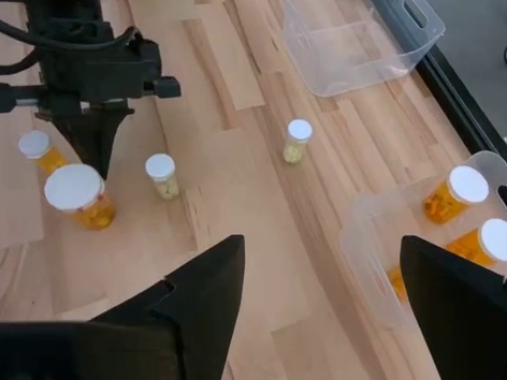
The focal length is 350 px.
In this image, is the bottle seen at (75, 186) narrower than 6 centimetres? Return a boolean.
true
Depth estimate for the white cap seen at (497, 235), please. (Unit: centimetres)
Roughly 35.5 centimetres from the viewpoint.
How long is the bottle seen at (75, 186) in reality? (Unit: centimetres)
It's 7.1 centimetres long.
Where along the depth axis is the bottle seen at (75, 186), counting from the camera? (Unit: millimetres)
Around 309 millimetres.
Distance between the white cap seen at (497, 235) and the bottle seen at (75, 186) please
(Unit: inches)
I'd say 16.1 inches.
